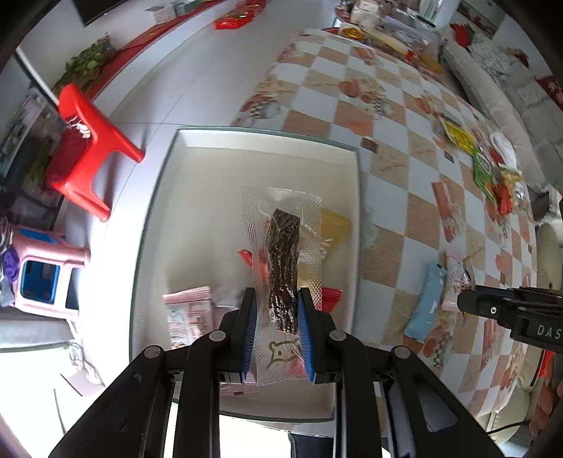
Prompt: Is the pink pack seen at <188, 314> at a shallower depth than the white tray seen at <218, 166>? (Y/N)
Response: Y

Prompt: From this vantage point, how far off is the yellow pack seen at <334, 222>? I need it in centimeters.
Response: Roughly 22.2 centimeters

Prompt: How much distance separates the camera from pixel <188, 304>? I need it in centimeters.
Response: Roughly 18.0 centimeters

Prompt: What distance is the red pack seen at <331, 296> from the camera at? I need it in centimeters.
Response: Roughly 19.8 centimeters

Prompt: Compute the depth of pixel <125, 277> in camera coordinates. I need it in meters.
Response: Roughly 0.751 meters

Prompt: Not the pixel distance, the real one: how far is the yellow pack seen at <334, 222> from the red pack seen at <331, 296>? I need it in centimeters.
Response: Roughly 7.7 centimeters

